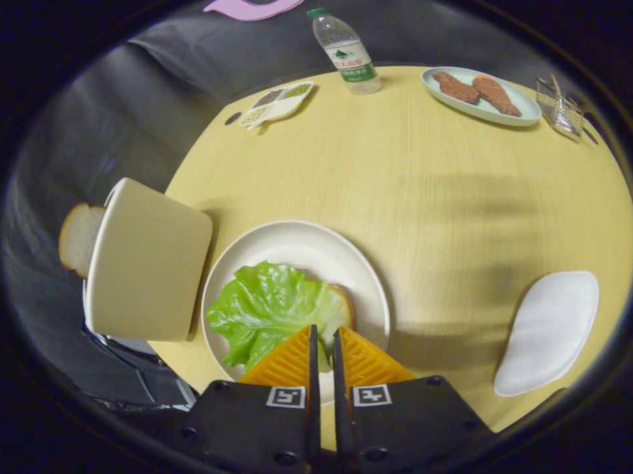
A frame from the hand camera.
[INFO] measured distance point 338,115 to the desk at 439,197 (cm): 23.2
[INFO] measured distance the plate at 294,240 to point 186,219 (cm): 16.8
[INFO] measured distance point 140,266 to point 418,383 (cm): 29.2
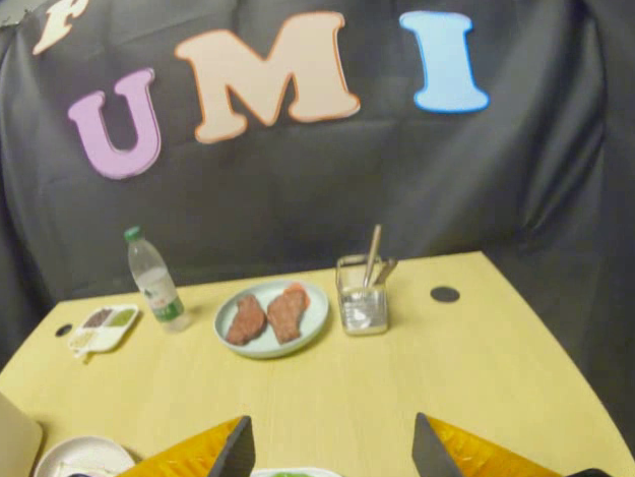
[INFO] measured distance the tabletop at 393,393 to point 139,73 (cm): 93.1
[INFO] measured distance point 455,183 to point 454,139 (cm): 12.0
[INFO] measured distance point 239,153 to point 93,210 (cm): 45.7
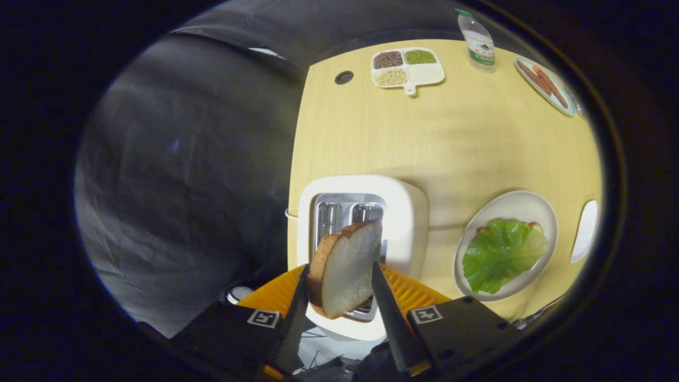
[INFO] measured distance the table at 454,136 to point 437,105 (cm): 8.1
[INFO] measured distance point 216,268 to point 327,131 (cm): 67.8
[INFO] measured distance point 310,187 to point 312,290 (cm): 12.2
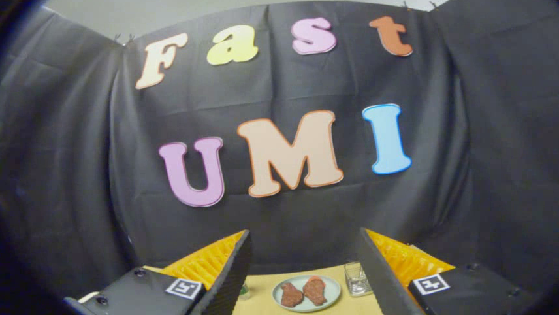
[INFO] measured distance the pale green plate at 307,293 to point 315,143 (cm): 59.8
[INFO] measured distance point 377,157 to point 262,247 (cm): 62.0
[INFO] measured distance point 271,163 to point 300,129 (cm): 18.1
